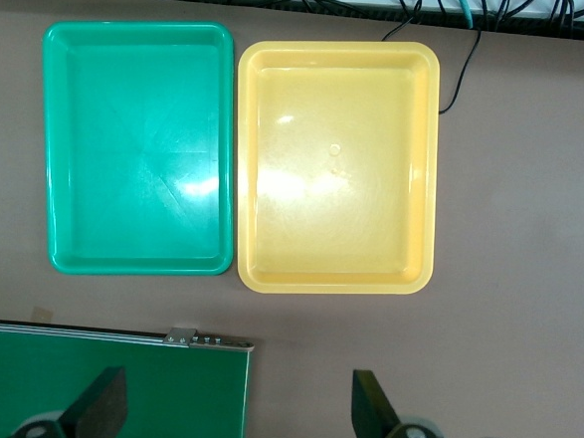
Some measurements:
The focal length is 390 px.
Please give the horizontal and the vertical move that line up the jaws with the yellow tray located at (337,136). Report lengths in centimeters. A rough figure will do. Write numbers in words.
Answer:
Eleven centimetres right / sixteen centimetres up.
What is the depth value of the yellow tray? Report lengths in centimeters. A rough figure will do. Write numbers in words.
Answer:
Fifty-four centimetres.
